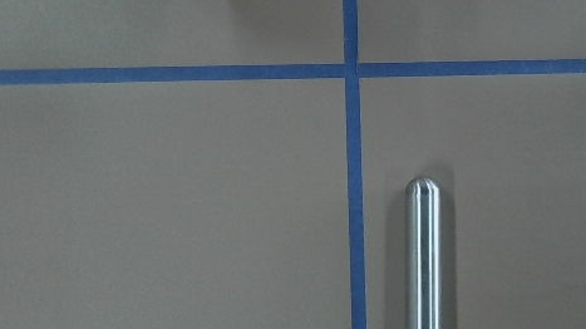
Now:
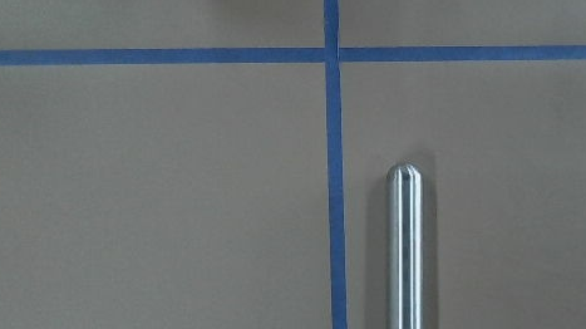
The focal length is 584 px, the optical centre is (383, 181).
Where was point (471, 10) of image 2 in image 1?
[488, 25]
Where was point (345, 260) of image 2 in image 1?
[365, 272]
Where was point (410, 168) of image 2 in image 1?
[429, 183]
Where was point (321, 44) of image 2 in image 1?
[341, 60]
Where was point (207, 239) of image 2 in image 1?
[231, 251]
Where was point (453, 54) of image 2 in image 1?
[471, 69]
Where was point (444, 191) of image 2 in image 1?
[463, 204]
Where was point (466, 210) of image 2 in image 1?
[484, 223]
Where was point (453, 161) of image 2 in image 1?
[471, 174]
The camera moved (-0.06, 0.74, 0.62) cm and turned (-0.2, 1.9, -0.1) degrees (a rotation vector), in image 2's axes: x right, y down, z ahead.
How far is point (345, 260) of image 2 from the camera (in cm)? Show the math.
In image 1: (365, 272)
Lens distortion: small
With the camera's turn undone = (365, 272) rotated by (0.2, -1.9, 0.1) degrees = (345, 270)
Shift in y = 270 - 260 = 10 px
Pixels from centre = 270 - 181 = 89 px
Depth = (focal length * move down - pixels from centre * move ahead) / shift = (584 * 0.74 - 89 * 0.62) / 10 = (432.16 - 55.18) / 10 = 376.98 / 10 = 37.7 cm
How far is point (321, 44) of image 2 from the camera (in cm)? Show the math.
In image 1: (341, 60)
Lens distortion: small
With the camera's turn undone = (341, 60) rotated by (0.2, -1.9, 0.1) degrees = (322, 57)
Shift in y = 57 - 44 = 13 px
Pixels from centre = 57 - 181 = -124 px
Depth = (focal length * move down - pixels from centre * move ahead) / shift = (584 * 0.74 - (-124) * 0.62) / 13 = (432.16 - (-76.88)) / 13 = 509.04 / 13 = 39.2 cm
